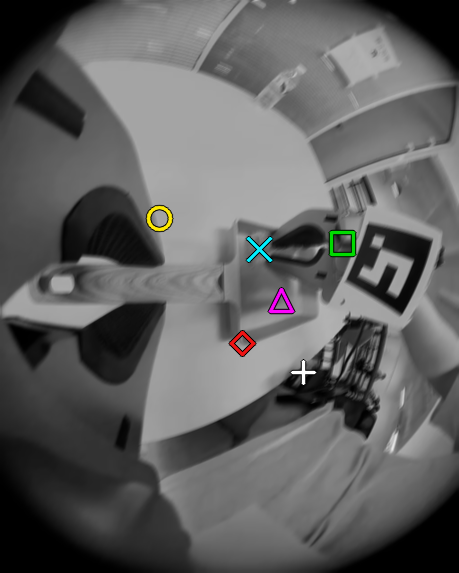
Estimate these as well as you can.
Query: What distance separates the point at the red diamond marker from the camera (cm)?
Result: It's about 16.0 cm away.
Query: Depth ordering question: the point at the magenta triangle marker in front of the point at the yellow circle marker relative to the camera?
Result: no
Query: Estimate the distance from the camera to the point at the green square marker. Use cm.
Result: About 10.3 cm.
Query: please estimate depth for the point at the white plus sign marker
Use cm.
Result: It's about 123.9 cm away.
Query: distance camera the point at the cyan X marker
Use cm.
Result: 19.1 cm from the camera.
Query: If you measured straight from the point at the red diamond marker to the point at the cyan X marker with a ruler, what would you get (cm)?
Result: Estimated: 13.2 cm.
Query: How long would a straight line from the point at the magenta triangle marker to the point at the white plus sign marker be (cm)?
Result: Looks like 159.1 cm.
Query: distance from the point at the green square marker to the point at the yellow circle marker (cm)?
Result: It's about 19.8 cm.
